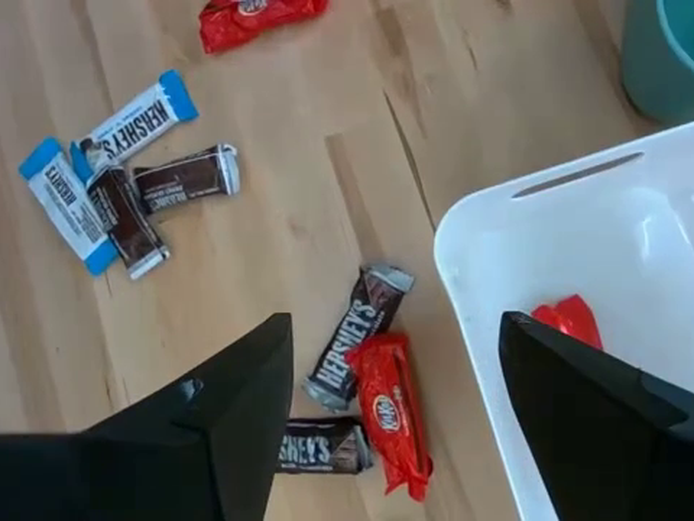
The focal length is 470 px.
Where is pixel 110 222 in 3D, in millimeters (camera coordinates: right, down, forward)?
(-149, -24, 301)

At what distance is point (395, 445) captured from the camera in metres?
0.24

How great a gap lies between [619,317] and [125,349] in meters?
0.29

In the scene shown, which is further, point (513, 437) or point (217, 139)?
point (217, 139)

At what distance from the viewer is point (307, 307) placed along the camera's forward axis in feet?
0.92

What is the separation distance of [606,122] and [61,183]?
338 millimetres

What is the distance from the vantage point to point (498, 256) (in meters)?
0.26

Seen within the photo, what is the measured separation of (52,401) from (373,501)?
21.7 centimetres

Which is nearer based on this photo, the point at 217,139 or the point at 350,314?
the point at 350,314

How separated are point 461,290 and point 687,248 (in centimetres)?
11.7

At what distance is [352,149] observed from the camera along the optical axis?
28.3 centimetres

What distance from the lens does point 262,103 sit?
0.30 metres

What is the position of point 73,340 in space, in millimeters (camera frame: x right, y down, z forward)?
(-179, 52, 313)

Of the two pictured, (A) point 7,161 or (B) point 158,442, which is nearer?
(B) point 158,442

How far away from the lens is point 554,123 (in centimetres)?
25.9

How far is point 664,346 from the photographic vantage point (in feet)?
0.77

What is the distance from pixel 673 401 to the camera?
0.06 meters
